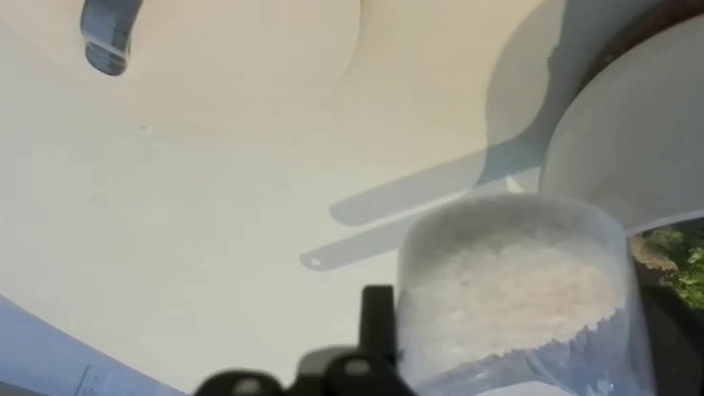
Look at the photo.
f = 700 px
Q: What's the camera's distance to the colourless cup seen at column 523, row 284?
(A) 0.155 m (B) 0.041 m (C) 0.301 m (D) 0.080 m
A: A
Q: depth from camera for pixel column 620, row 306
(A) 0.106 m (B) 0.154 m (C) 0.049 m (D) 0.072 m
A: B
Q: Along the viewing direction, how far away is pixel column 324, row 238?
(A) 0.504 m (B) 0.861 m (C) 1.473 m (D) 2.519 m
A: A
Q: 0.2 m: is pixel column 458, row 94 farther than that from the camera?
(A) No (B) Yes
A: B
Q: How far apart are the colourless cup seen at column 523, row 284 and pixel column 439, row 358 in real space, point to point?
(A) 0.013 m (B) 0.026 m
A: B
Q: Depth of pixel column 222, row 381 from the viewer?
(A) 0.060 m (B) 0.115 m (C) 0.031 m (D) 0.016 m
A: B
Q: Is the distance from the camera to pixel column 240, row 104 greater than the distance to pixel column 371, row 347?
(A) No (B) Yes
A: B
